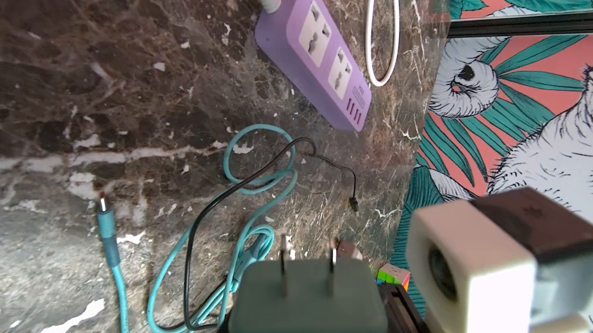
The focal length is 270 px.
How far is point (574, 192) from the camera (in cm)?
56.8
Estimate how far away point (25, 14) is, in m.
0.106
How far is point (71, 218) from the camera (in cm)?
13.1
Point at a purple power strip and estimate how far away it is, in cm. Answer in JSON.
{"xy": [299, 37], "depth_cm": 19.4}
